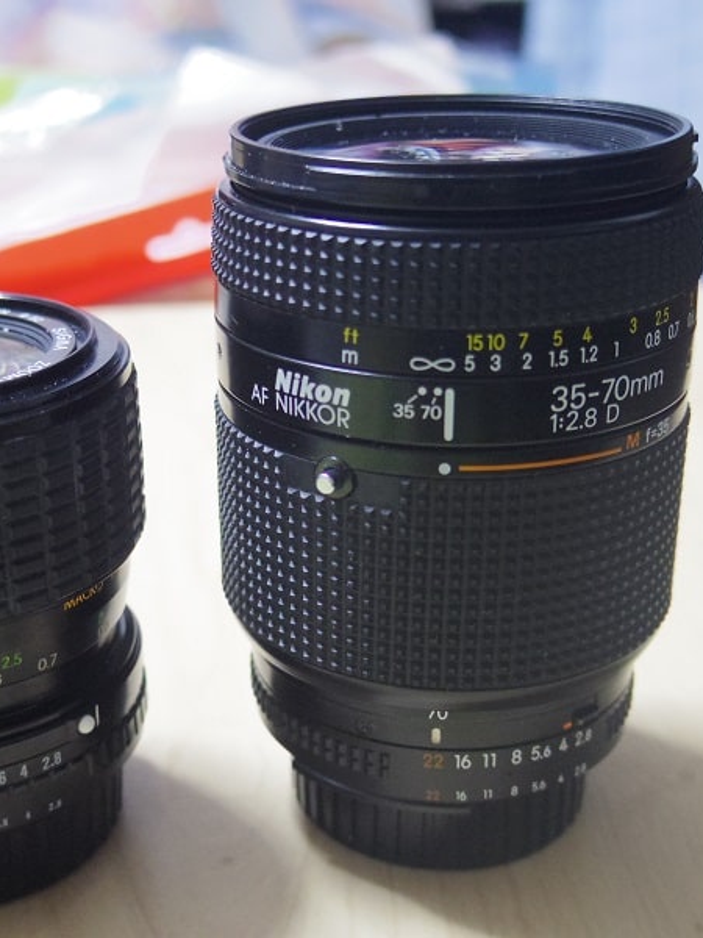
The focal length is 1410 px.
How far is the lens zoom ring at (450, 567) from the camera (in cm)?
22.7
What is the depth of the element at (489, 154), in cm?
20.7
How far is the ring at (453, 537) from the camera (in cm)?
22.7
